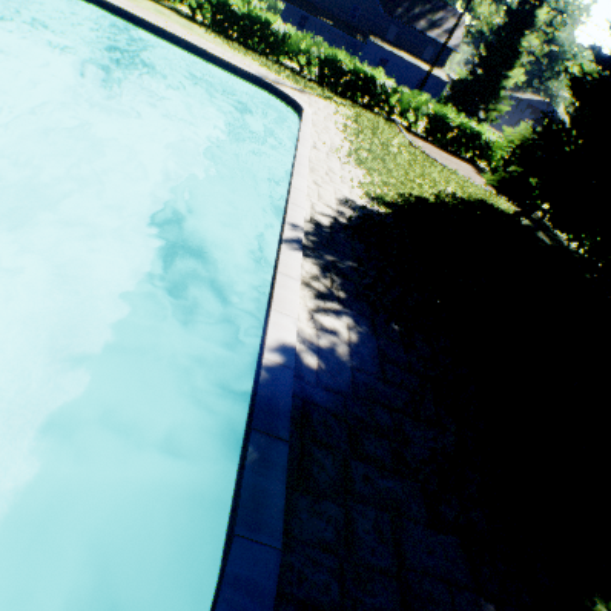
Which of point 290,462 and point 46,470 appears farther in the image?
point 46,470

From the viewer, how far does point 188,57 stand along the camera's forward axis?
56.3ft

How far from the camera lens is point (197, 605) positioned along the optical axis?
3.51 metres

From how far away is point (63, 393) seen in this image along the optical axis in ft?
19.8

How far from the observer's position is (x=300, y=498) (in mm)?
3580

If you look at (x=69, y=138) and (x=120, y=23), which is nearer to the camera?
(x=69, y=138)

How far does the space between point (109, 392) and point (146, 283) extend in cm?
277

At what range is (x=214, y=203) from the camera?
43.8 ft

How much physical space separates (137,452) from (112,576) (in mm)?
1368

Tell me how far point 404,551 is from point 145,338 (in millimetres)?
5077

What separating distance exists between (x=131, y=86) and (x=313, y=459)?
1807 cm

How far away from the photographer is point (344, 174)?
1143 cm

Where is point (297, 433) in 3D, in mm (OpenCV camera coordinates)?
(-67, 977, 4040)

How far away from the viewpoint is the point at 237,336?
7.55m

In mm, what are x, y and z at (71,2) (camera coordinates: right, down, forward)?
(-8164, -10575, 15859)

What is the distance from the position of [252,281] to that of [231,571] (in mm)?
6191

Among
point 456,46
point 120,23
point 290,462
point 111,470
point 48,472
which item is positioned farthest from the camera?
point 456,46

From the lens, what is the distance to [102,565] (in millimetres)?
4759

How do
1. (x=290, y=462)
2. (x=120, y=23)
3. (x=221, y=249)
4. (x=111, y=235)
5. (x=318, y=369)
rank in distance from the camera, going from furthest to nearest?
(x=120, y=23) > (x=221, y=249) > (x=111, y=235) > (x=318, y=369) > (x=290, y=462)

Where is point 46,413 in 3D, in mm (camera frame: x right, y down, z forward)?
(-2888, 1164, 5704)

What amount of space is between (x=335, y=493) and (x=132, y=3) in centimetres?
2112

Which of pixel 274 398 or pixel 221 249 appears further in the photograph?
pixel 221 249

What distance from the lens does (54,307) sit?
23.3 feet
